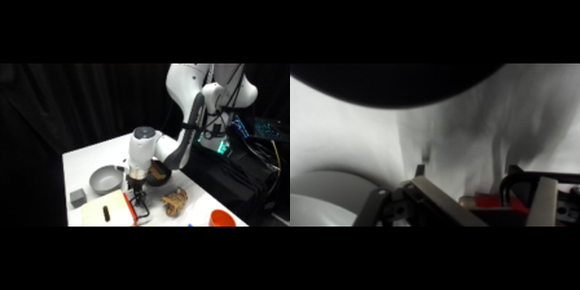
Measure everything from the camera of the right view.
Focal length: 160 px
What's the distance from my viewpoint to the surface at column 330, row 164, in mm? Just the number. 190
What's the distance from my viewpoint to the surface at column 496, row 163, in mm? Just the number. 168
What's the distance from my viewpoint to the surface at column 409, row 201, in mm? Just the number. 101
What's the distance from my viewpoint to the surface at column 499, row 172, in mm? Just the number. 173
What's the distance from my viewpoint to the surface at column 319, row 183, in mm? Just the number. 143
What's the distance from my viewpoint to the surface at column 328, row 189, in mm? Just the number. 138
